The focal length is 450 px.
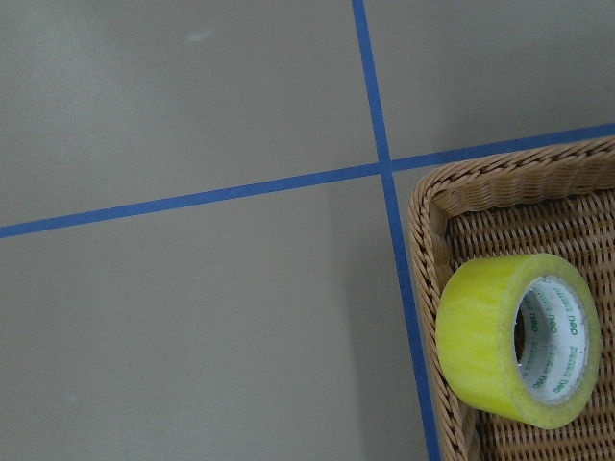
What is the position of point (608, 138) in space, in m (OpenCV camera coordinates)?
(0.211, -0.066, 0.311)

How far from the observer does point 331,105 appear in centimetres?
39.3

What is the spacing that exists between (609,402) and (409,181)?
241 millimetres

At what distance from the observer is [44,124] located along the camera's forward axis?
411 mm

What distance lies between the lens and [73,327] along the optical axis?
40.3 cm

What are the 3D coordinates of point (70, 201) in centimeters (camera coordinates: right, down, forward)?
(-21.7, -2.9, 40.7)

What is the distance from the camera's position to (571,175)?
1.101 ft

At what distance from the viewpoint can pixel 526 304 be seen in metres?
0.352

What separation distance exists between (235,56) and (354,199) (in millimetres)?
167

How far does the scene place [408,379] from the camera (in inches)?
15.02

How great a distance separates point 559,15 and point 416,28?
0.123 m

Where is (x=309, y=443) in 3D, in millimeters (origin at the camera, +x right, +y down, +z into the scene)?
(2, 183, 386)

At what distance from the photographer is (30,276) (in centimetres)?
40.7

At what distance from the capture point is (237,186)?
397mm

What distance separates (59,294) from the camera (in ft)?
1.328

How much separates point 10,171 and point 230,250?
220 millimetres

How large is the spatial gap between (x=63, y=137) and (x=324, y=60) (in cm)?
24.8

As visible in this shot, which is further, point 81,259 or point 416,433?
point 81,259

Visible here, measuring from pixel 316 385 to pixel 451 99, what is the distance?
274 millimetres

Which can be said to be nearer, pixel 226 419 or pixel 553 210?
pixel 553 210
